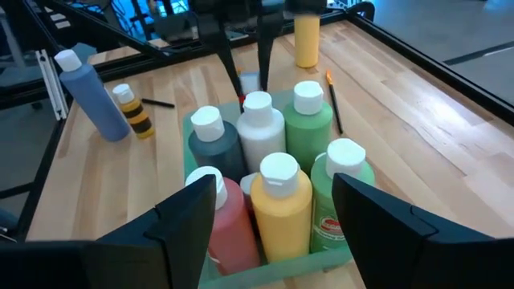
distance between the yellow bottle at pixel column 281, row 189 and the white cap at pixel column 206, row 119 - 10 centimetres
the blue bottle at pixel column 79, row 77 len - 16 centimetres
width across the blue bottle at pixel column 79, row 77 - 5 centimetres
the yellow bottle at pixel column 281, row 189 aperture needed - 5 centimetres
breadth of the white cap at pixel column 206, row 119 - 3 centimetres
